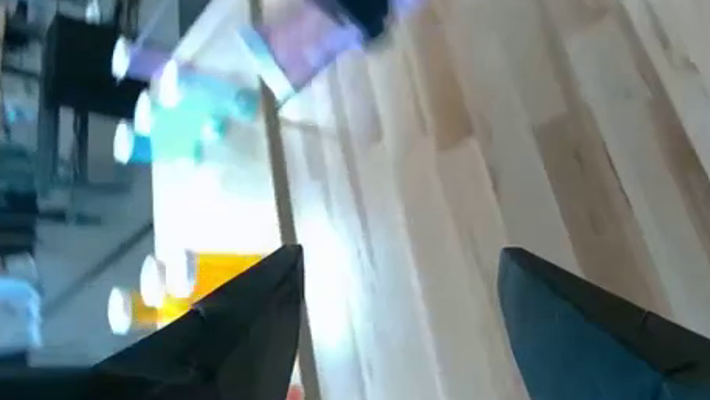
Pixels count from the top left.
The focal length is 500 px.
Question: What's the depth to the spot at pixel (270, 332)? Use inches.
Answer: 3 in.

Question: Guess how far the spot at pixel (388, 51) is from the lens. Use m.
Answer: Depth: 0.48 m.

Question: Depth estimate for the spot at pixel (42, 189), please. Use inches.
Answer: 123 in.

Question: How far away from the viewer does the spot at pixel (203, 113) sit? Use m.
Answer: Close to 0.39 m.

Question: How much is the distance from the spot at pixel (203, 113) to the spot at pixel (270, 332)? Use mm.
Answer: 343 mm or so.

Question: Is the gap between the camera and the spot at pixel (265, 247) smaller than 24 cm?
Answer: No

